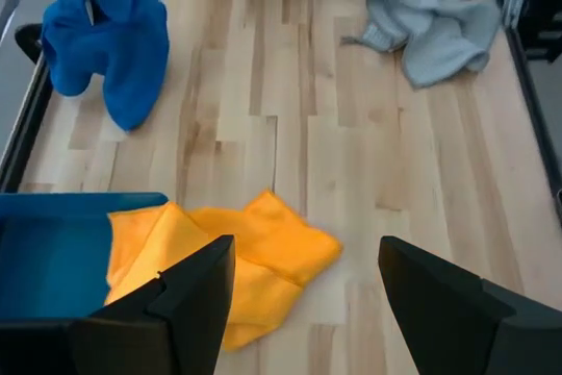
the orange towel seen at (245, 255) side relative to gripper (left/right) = Left
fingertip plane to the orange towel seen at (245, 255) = 250 mm
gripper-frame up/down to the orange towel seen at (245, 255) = Down by 151 mm
